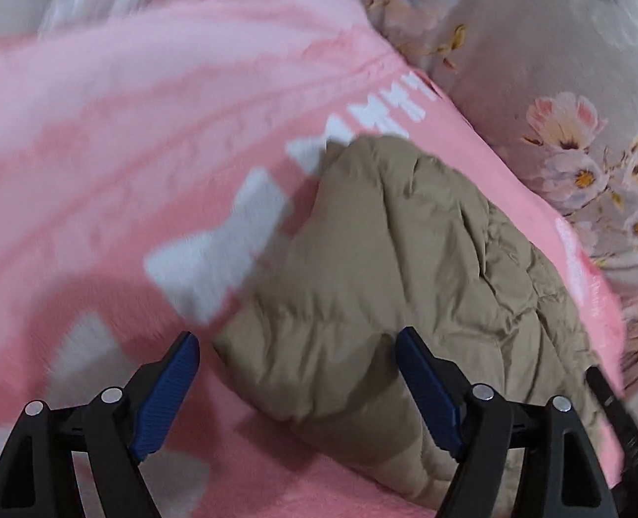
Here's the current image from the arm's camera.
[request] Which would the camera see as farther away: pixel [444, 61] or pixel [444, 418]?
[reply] pixel [444, 61]
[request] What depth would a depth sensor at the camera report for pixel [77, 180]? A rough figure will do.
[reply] approximately 14 cm
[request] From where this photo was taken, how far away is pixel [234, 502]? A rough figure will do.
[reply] approximately 10 cm
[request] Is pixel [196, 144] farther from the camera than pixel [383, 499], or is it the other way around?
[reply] pixel [196, 144]
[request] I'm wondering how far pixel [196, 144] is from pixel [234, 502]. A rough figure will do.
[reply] approximately 22 cm
